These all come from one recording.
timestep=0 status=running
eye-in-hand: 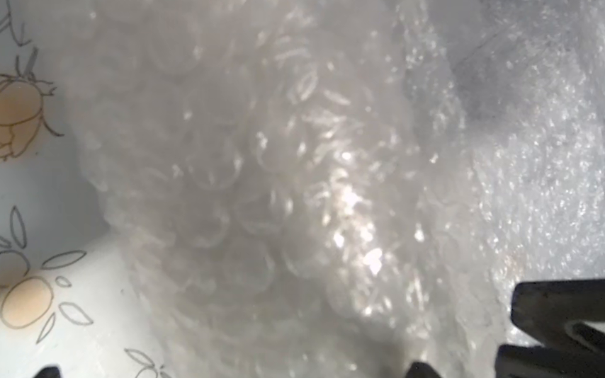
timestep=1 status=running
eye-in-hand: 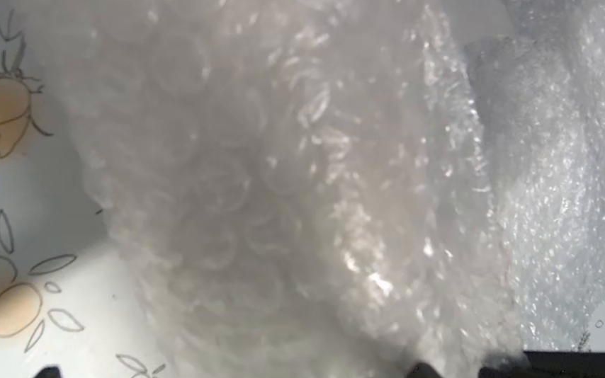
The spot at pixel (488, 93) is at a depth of 9 in.
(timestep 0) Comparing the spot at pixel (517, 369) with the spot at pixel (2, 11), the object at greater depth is the spot at pixel (517, 369).
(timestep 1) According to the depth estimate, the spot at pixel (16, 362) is 4 in from the camera.
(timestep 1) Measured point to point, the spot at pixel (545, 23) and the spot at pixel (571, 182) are 3 in apart.
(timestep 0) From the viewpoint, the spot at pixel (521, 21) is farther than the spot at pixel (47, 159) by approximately 4 in.
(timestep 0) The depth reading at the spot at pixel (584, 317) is 7 in.
